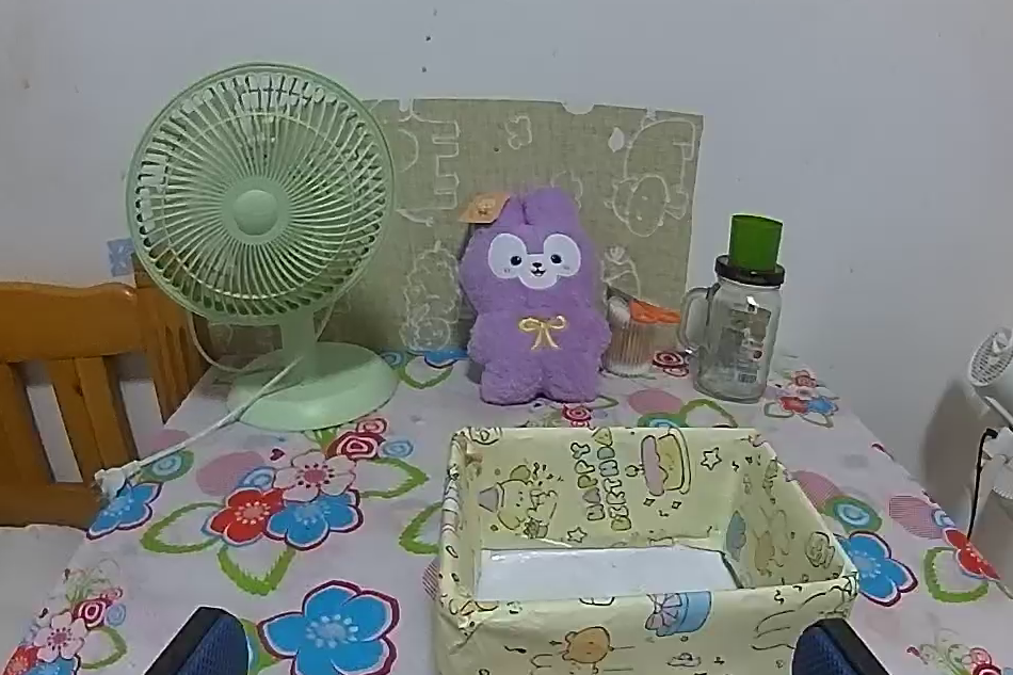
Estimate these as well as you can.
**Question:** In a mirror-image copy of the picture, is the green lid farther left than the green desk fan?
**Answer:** yes

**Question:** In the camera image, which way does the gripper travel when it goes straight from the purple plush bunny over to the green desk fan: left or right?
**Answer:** left

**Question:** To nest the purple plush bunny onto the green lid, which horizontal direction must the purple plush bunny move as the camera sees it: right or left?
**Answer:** right

